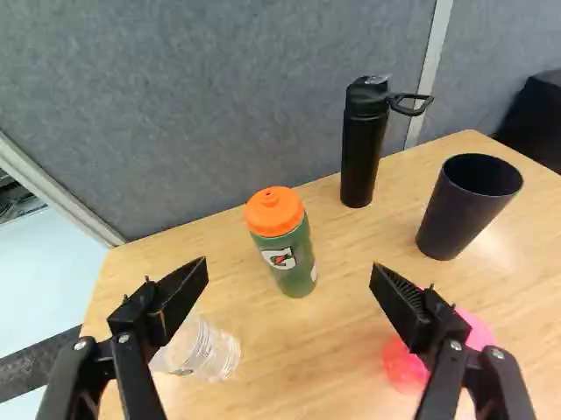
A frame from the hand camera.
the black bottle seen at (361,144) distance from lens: 36.0 cm
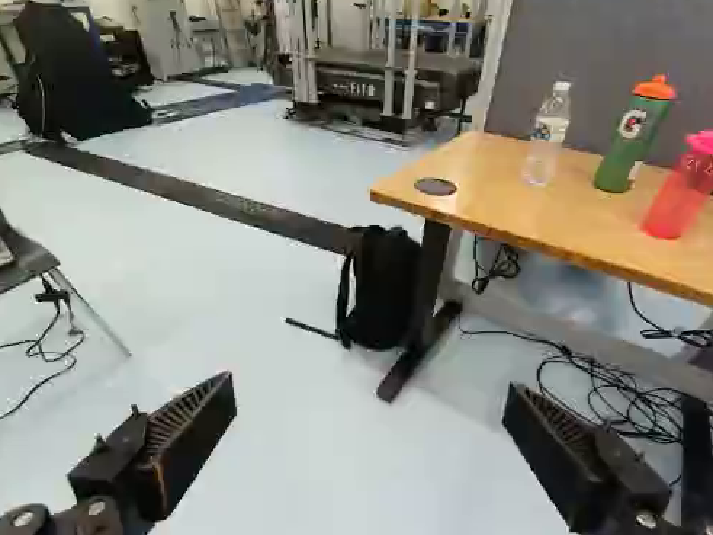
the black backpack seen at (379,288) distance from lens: 113.2 cm
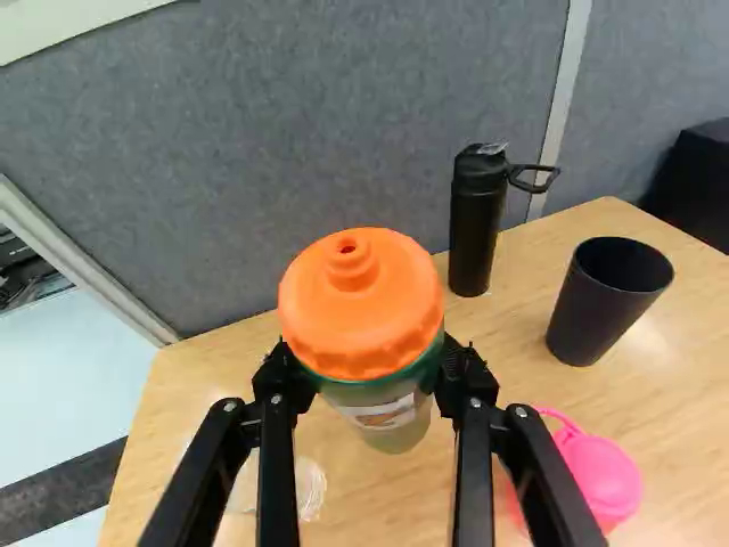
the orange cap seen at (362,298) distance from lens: 9.6 cm
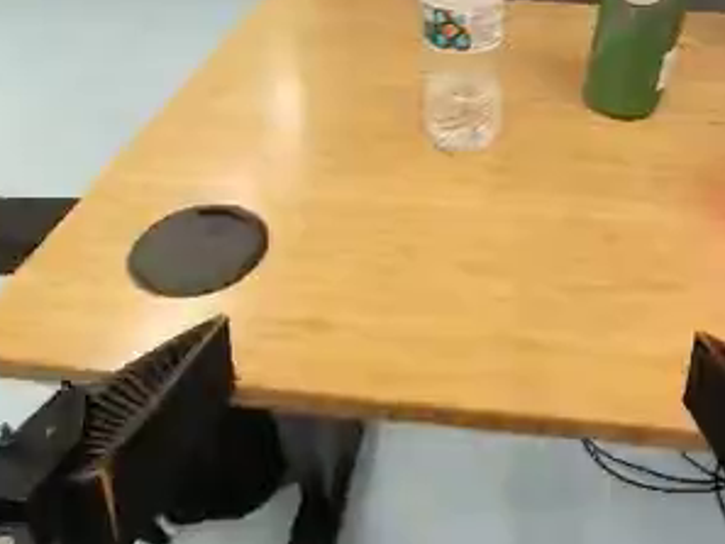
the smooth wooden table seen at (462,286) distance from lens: 37.7 cm
